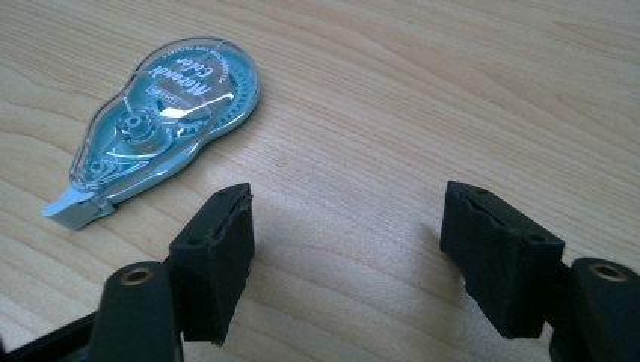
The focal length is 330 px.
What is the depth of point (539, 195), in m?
0.118
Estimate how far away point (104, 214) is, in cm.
11.0
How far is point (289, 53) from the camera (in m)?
0.156
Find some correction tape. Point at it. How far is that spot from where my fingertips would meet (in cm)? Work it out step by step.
Where the fingertips would meet: at (345, 206), depth ≈ 11.2 cm
Correction tape: at (184, 100), depth ≈ 12.5 cm
Forward = object depth - fingertip depth = 12.5 - 11.2 = 1.3 cm
Right of the fingertips ≈ -6.0 cm
Down from the fingertips ≈ -3.9 cm
Distance = √(forward² + right² + down²) = √(1.3² + (-6.0)² + (-3.9)²) = 7.3 cm
